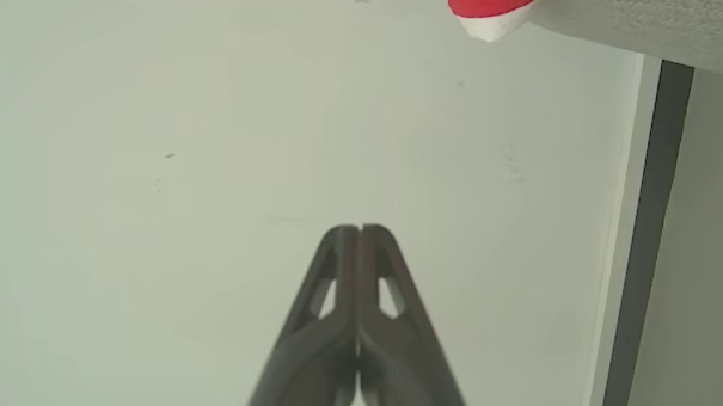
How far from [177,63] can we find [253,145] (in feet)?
0.362

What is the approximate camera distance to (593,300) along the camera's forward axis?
2.463 ft

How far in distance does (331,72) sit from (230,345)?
35.8 centimetres

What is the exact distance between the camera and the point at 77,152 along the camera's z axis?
620 millimetres

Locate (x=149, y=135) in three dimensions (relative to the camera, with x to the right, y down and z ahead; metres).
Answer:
(-0.220, -0.070, 0.622)

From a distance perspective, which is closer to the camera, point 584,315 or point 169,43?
point 169,43

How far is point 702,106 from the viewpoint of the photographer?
64.1cm

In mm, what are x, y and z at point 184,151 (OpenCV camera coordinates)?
(-187, -55, 632)

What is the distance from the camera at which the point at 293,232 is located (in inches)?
26.73

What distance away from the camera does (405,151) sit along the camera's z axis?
65.3 cm

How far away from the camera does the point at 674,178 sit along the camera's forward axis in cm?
69.1

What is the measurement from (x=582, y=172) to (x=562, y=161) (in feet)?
0.101

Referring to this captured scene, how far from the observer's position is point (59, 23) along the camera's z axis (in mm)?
572

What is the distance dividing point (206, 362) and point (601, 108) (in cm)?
56.1

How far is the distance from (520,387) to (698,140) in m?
0.395

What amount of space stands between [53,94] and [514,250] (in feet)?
1.757

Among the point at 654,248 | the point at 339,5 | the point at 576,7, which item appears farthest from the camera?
the point at 654,248

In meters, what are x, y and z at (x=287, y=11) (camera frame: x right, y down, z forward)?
(-0.072, -0.189, 0.588)

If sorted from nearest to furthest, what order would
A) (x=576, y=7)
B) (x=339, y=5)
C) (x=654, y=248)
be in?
(x=576, y=7) < (x=339, y=5) < (x=654, y=248)

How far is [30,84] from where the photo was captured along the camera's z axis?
0.589 meters

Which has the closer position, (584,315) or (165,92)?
(165,92)

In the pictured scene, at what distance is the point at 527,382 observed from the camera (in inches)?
31.31
